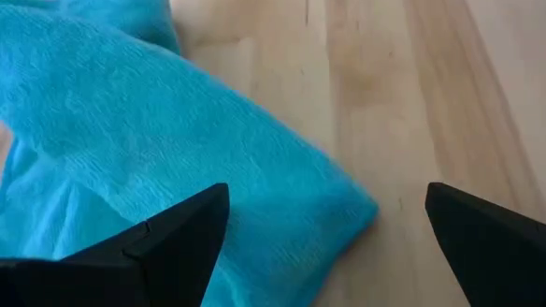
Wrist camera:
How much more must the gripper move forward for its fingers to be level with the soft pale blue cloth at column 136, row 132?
2.6 cm
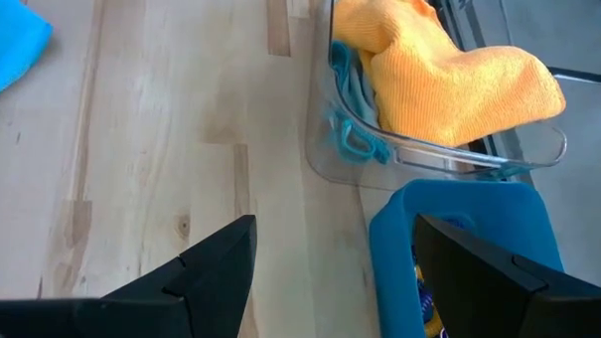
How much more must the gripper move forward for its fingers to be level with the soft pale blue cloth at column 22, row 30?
16.3 cm
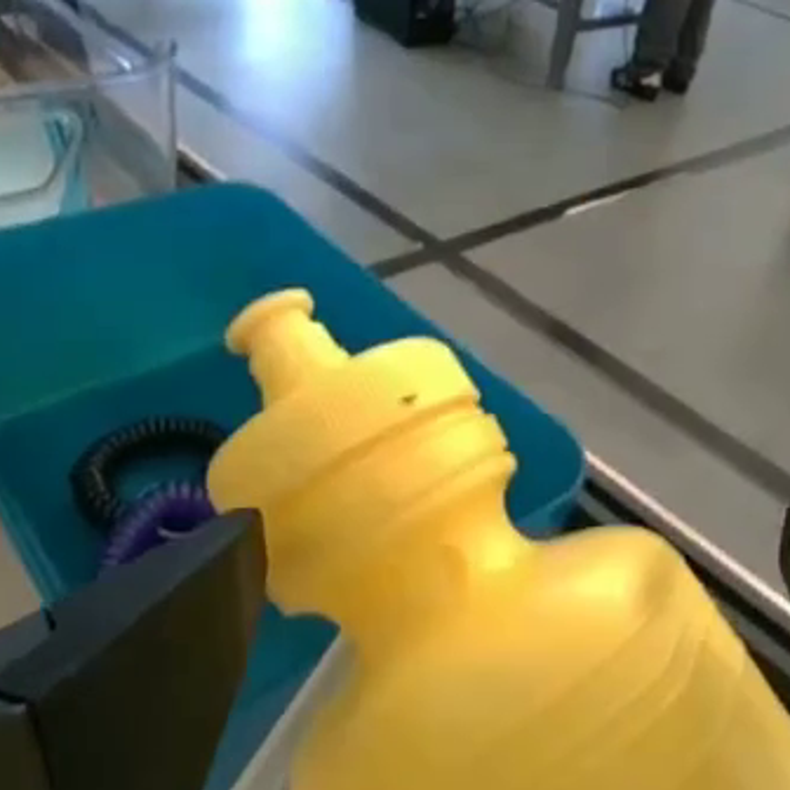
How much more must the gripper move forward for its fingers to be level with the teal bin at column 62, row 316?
17.5 cm
